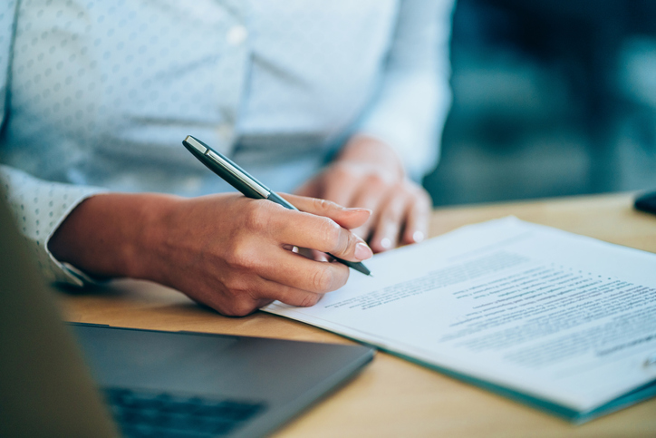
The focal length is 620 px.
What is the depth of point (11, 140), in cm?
49.6
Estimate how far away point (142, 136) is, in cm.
50.8
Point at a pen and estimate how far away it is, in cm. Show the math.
Location: (246, 182)
Opposite edges: (186, 139), (371, 273)
Size in the image = sqrt((371 - 186)**2 + (273 - 139)**2) = 228 px
Physical size ~ 12.8 cm
Distance from the camera = focal length * physical size / size in the image = 620 * 12.8 / 228 = 34.8 cm
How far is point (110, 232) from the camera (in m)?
0.394
